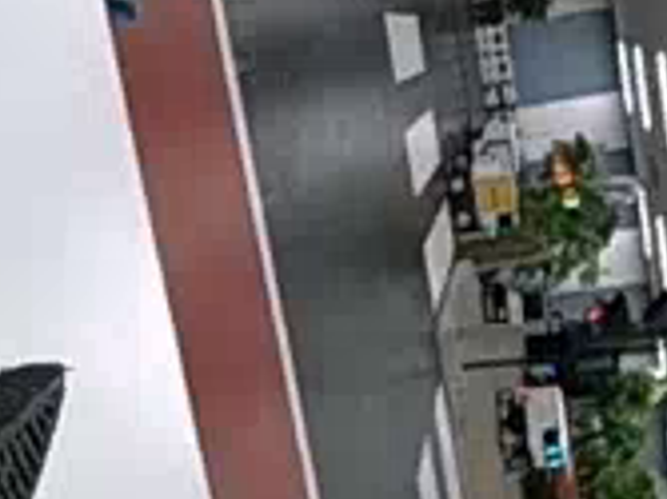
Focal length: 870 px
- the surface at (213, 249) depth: 2.8 metres
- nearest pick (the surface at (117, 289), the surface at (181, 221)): The surface at (117, 289)
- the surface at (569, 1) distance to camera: 10.4 metres
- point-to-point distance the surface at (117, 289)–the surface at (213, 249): 2.3 metres
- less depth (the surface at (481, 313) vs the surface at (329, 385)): The surface at (329, 385)
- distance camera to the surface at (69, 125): 0.5 metres
